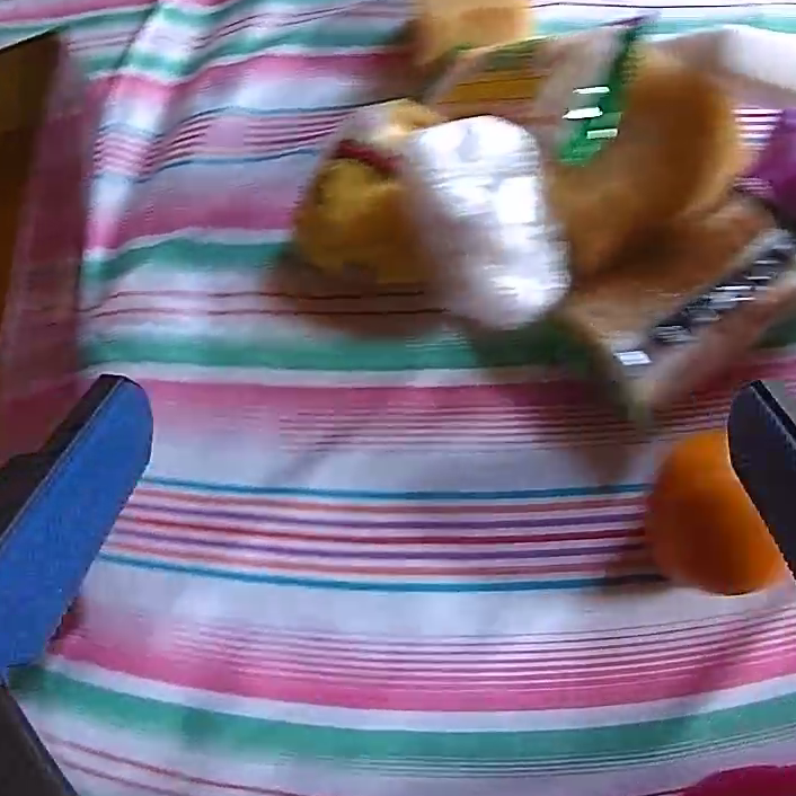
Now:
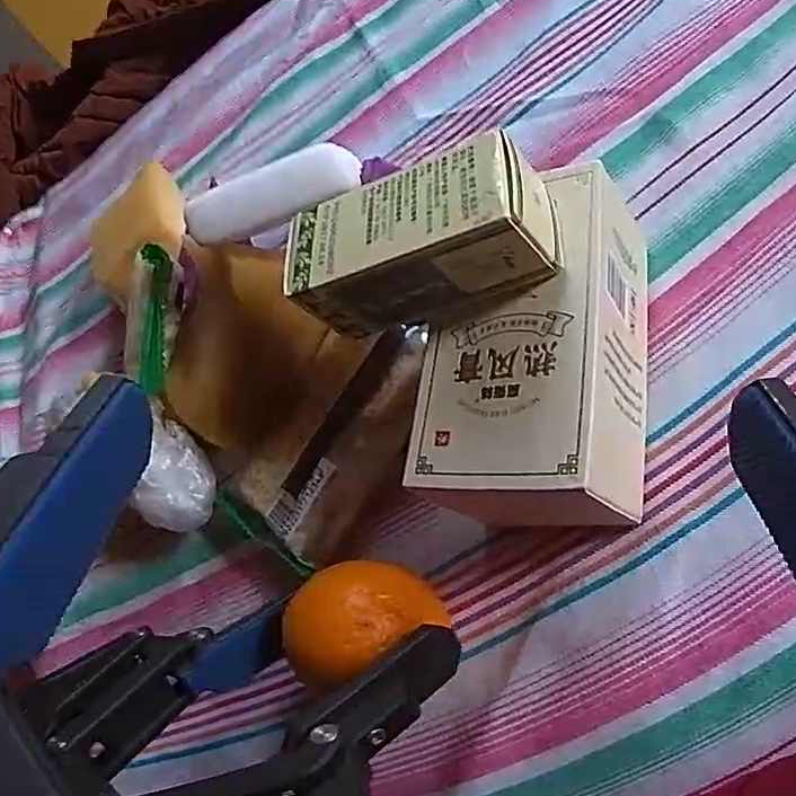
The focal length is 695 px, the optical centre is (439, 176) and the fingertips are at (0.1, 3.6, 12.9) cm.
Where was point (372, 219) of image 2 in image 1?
out of view
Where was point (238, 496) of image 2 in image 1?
[564, 317]
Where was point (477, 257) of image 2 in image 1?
out of view
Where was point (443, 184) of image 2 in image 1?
out of view
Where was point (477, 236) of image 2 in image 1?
out of view
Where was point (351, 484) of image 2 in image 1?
[706, 355]
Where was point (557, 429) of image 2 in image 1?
out of view
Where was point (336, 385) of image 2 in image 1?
[727, 258]
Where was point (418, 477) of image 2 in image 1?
out of view
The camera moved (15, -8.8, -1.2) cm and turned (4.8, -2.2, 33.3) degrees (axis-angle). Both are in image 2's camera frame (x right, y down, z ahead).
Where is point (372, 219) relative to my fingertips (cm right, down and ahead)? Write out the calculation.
Same point in image 1: out of view, so can't triangulate
Depth by eye: about 18.6 cm
Right of the camera = (x - centre x) * depth / focal length = (372 - 439) * 18.6 / 695 = -1.8 cm
Down from the camera = (y - centre y) * depth / focal length = (219 - 176) * 18.6 / 695 = 1.2 cm
From the fingertips = (right, down, depth) - fingertips = (-1.8, 1.2, 18.6) - (0.1, 3.6, 12.9) = (-1.9, -2.4, 5.7) cm
Between the fingers? no
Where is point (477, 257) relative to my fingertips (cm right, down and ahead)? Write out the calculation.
Same point in image 1: out of view, so can't triangulate
Depth by eye: about 17.5 cm
Right of the camera = (x - centre x) * depth / focal length = (477 - 439) * 17.5 / 695 = 1.0 cm
Down from the camera = (y - centre y) * depth / focal length = (257 - 176) * 17.5 / 695 = 2.0 cm
From the fingertips = (right, down, depth) - fingertips = (1.0, 2.0, 17.5) - (0.1, 3.6, 12.9) = (0.9, -1.6, 4.6) cm
Between the fingers? no
